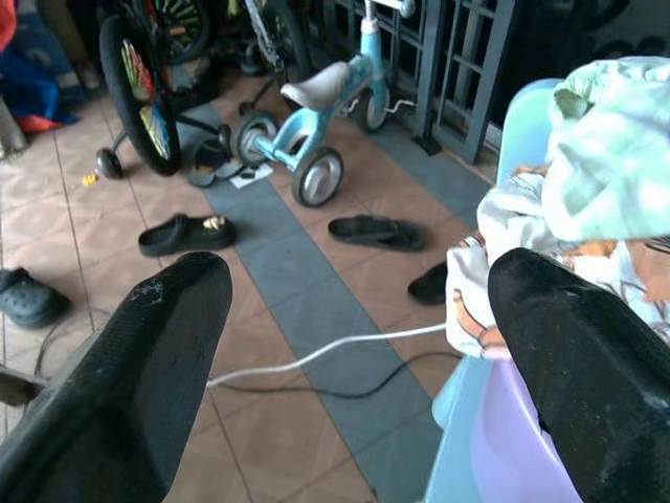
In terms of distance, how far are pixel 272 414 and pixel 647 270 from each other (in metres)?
0.77

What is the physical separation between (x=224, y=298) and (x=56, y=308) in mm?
1154

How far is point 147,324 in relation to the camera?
6.5 cm

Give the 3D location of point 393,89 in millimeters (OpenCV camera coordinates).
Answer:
(179, -532, 1387)

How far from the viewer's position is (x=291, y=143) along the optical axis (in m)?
1.25

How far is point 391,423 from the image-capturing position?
2.761ft

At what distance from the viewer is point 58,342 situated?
100.4 centimetres

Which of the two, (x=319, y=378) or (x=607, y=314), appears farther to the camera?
(x=319, y=378)

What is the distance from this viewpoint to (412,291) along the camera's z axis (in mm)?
1002

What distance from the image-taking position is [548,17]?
1.02 metres

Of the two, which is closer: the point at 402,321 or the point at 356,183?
the point at 402,321

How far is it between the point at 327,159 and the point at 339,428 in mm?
665

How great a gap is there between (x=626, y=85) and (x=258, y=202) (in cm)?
101.7

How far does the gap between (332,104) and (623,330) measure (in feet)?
3.95

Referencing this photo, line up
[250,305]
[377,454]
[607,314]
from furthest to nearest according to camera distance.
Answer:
[250,305], [377,454], [607,314]

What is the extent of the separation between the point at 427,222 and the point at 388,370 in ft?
1.42

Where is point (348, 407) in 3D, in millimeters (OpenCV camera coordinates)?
(20, 313, 866)

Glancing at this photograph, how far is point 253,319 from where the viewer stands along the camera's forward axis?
3.285 feet

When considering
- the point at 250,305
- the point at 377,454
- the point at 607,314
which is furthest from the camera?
the point at 250,305

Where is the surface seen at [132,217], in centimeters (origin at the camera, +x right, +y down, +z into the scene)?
(-59.6, -10.2, 123.3)

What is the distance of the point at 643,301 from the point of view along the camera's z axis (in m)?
0.22

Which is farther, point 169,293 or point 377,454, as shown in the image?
point 377,454

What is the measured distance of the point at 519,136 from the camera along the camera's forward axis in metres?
0.39
